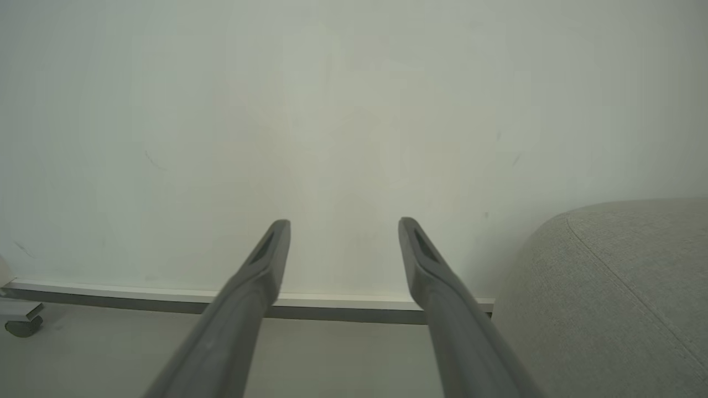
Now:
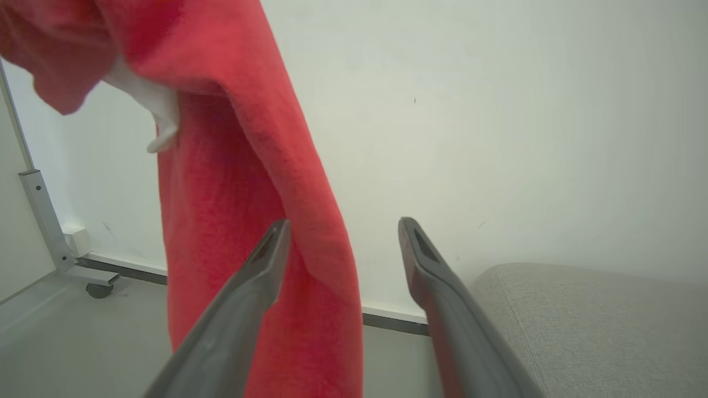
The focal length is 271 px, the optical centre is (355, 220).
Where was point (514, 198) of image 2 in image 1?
[570, 100]
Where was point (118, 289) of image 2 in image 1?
[50, 321]
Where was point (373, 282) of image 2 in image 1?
[369, 266]
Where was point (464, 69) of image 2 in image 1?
out of view
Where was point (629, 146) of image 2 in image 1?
out of view
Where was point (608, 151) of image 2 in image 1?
out of view
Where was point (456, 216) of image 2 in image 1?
[478, 146]
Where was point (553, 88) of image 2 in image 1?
out of view
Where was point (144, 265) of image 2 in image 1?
[82, 286]
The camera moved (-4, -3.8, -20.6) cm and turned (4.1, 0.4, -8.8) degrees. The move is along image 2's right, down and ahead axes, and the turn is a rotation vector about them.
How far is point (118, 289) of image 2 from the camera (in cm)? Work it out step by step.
In image 1: (50, 321)
Lens distortion: too large to triangulate
Depth by eye ≈ 79.6 cm
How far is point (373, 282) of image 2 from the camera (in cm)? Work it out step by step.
In image 1: (369, 266)
Lens distortion: small
With the camera's turn undone = (369, 266) rotated by (-4.1, -0.4, 8.8) degrees = (358, 288)
Parallax in x = 358 − 373 = -15 px
Pixels from centre = 358 − 355 = 3 px
Depth = (focal length × move right − pixels from centre × move ahead) / parallax = (271 × (-4) − 3 × (-20.6)) / (-15) = (-1084 − (-61.8)) / (-15) = -1022.2 / (-15) = 68.1 cm
